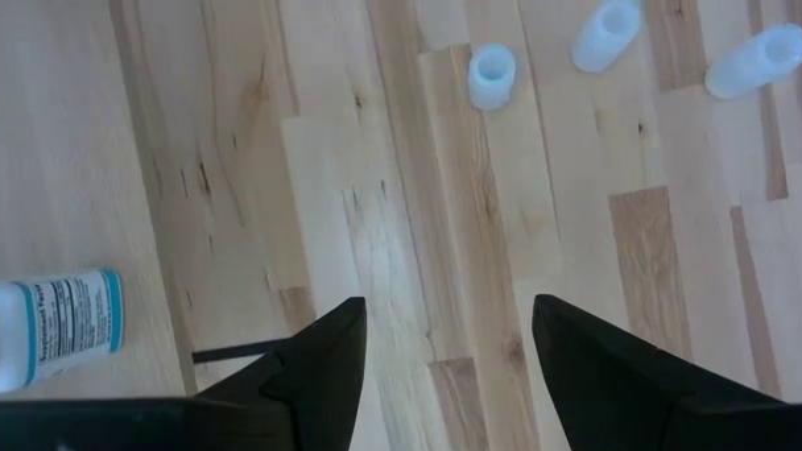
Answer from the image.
Measure the sideways offset of the white bottle at x=53, y=317 from the jaws. Use a full sentence. -> The left-right offset of the white bottle at x=53, y=317 with respect to the end effector is 18.1 centimetres left.
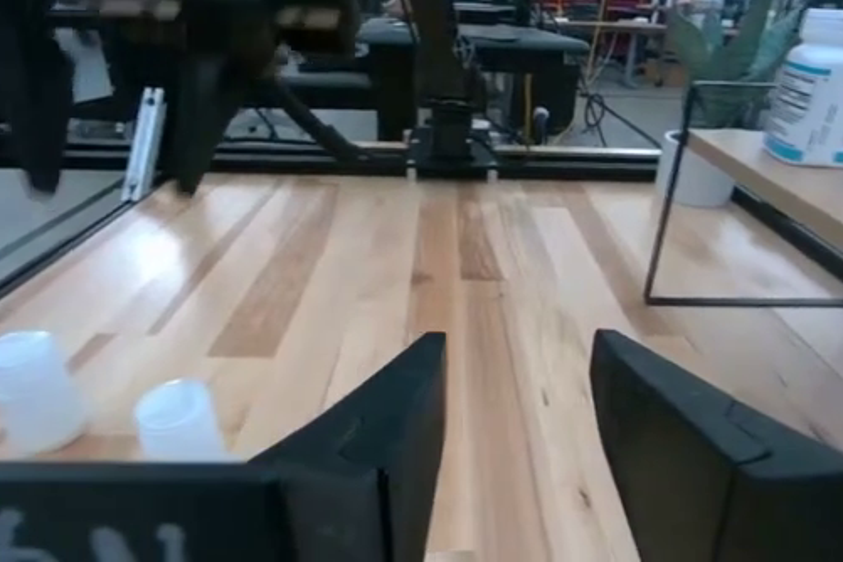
Measure the sideways offset of the small bottle at x=827, y=81 from the jaws. Use a full sentence. -> The left-right offset of the small bottle at x=827, y=81 with respect to the end effector is 18.7 centimetres right.
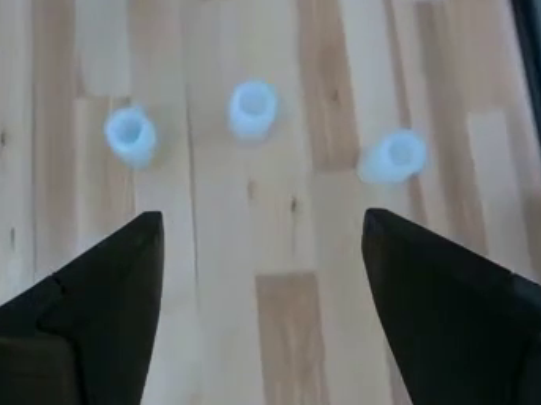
Measure the sideways offset of the white bottle at x=133, y=139 from the jaws. Use a full sentence. -> The left-right offset of the white bottle at x=133, y=139 with respect to the end effector is 6.8 centimetres left.
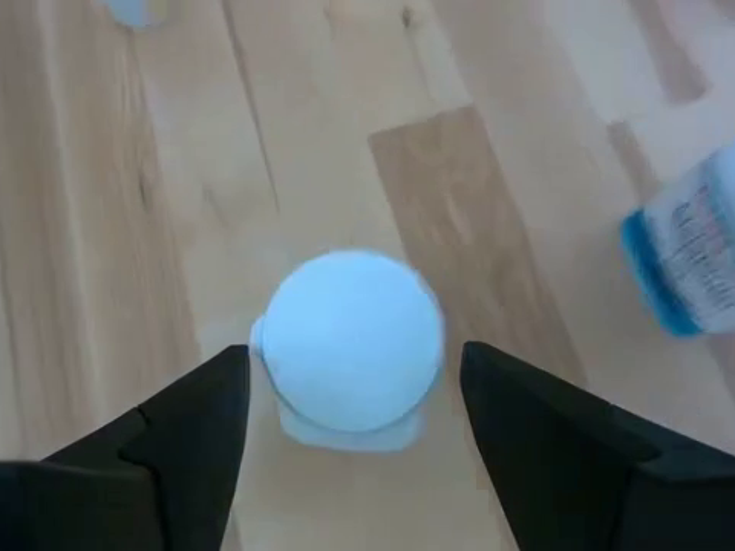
Measure the sideways offset of the white bottle at x=711, y=234 from the jaws. Use a full sentence. -> The left-right offset of the white bottle at x=711, y=234 with respect to the end effector is 10.2 centimetres right.
